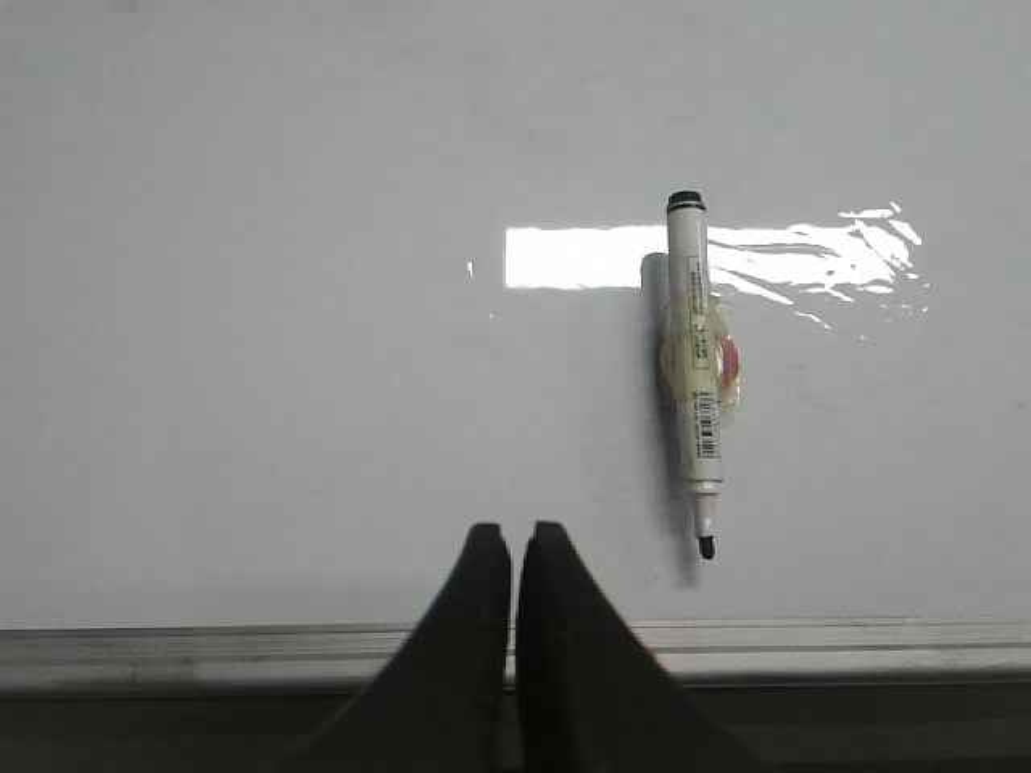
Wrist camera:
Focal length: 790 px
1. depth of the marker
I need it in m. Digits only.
0.297
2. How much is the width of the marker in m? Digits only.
0.016
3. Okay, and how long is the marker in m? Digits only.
0.139
